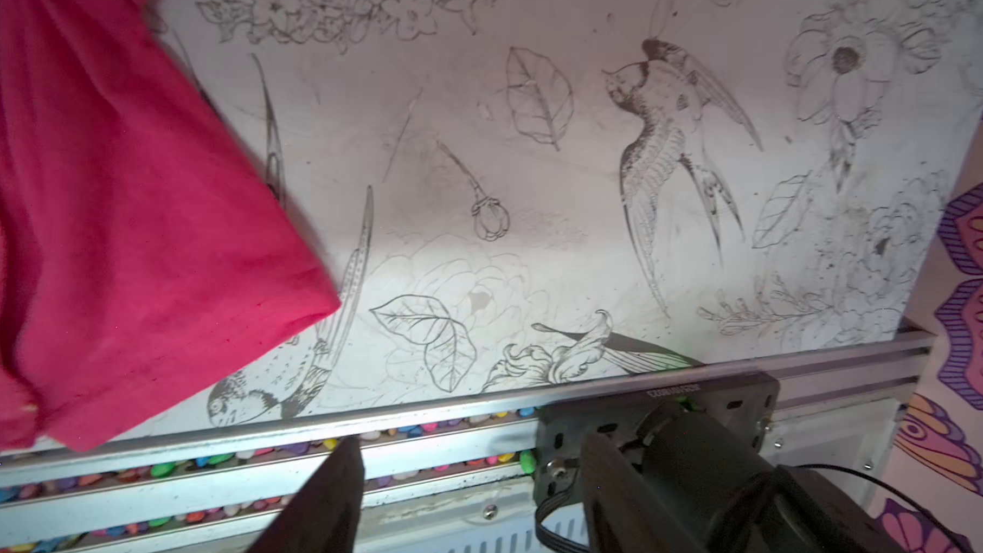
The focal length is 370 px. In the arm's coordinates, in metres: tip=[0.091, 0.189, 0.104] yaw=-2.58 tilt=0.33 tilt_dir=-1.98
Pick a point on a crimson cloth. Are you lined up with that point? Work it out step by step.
Crimson cloth: at (142, 273)
Spot straight below the gripper: (425, 299)
Gap right in the image ≈ -0.115 m
Gap up in the image ≈ 0.025 m
Image right, in the arm's axes = (cos(yaw), sin(yaw)) = (cos(-2.58), sin(-2.58)) = (-0.846, -0.533)
Image up, in the arm's axes = (-sin(yaw), cos(yaw)) = (0.533, -0.846)
Move = gap right × image right + gap up × image up = -0.115 × (-0.846, -0.533) + 0.025 × (0.533, -0.846) = (0.111, 0.040) m
New position = tip + move = (0.091, 0.189) + (0.111, 0.040) = (0.202, 0.229) m
Distance to move = √(0.111² + 0.040²) = 0.118 m
Lined up (within 0.02 m)? 0.118 ≥ 0.02, so no
